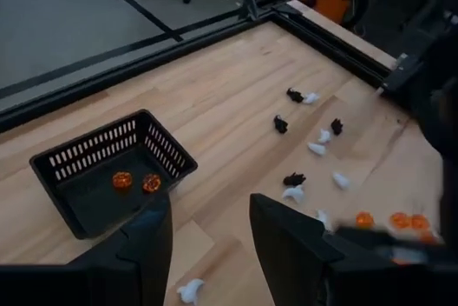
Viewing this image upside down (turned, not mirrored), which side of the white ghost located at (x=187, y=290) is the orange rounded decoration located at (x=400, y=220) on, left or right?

left

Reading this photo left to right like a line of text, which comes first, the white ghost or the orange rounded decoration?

the white ghost

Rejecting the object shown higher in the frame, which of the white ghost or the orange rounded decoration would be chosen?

the white ghost

